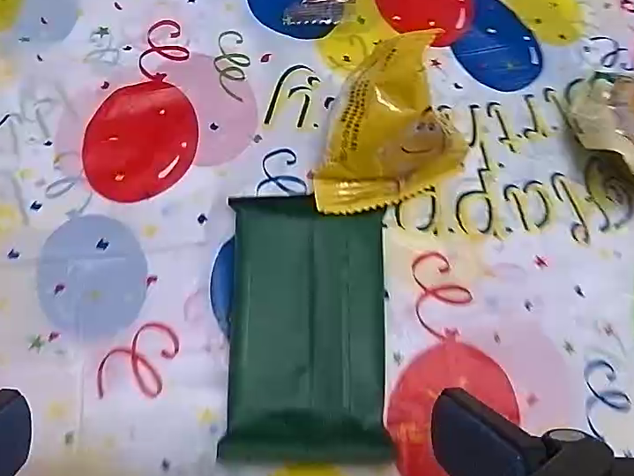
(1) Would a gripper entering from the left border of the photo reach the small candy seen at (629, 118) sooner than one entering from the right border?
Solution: No
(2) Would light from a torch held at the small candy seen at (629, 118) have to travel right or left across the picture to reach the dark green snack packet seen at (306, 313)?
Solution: Left
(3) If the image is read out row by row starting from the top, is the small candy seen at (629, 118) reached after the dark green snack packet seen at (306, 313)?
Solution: No
